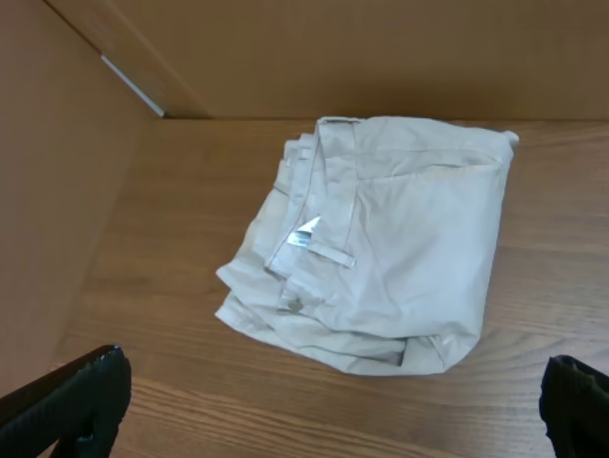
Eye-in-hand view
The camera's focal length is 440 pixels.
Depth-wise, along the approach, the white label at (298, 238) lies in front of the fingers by 35.2 cm.
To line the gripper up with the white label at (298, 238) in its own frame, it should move 4.4 cm left and 16.0 cm down.
